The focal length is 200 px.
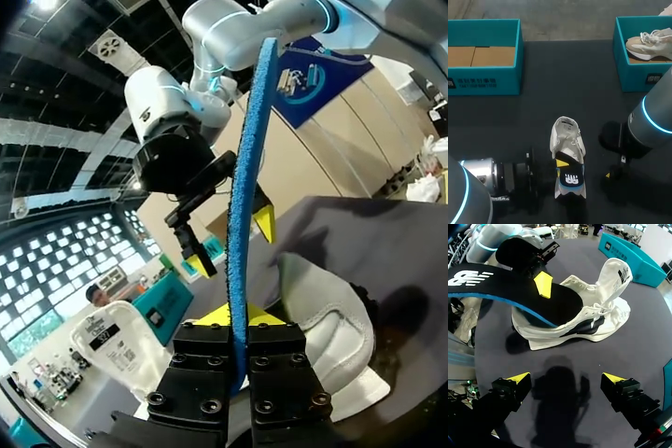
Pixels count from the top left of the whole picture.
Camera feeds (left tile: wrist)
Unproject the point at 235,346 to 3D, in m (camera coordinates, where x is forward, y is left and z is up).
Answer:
(0.078, -0.004, -0.056)

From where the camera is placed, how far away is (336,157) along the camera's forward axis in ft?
5.862

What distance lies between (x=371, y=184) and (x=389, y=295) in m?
2.328

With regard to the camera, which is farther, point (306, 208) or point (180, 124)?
point (306, 208)

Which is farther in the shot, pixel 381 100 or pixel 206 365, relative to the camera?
pixel 381 100

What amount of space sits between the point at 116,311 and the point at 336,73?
195.4 cm

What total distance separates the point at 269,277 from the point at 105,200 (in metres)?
8.443

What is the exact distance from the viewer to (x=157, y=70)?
0.257 m

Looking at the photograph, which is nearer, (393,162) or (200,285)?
(200,285)

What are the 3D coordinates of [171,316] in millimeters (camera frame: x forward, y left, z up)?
(568, 174, -292)

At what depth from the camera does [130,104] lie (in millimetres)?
254

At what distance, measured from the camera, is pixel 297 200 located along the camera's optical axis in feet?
6.601

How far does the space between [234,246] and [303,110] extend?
1.903m

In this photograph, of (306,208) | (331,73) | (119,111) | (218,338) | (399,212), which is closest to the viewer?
(218,338)

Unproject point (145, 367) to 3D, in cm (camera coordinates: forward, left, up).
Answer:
(13.1, 7.4, -12.7)

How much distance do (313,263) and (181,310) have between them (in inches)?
19.30

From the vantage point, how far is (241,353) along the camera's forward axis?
76 millimetres

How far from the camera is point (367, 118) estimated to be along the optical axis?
1.585 m

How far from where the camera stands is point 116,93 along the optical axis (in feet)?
12.172

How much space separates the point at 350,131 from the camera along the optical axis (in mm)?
1695

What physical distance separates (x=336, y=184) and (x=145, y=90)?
212.3 cm

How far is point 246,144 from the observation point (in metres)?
0.070

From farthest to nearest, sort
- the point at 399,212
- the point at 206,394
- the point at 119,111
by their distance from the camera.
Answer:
1. the point at 119,111
2. the point at 399,212
3. the point at 206,394
